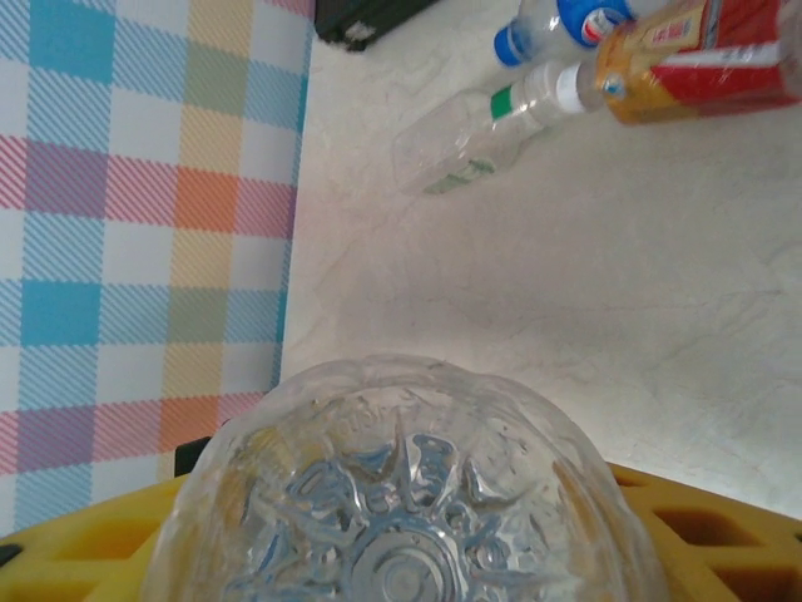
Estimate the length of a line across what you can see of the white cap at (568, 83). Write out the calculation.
Physical span ≈ 2.8 cm
Edge pixels: (567, 68), (572, 113)
Apparent span = √((572 - 567)² + (113 - 68)²) = 45 px
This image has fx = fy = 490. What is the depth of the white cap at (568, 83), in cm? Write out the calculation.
Depth = focal length × physical span / apparent span = 490 × 2.8 / 45 = 30.5 cm
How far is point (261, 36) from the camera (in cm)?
73.5
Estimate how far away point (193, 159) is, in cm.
70.8
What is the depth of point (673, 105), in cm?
26.2
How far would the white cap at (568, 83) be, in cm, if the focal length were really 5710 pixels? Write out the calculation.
Depth = focal length × physical span / apparent span = 5710 × 2.8 / 45 = 355.3 cm
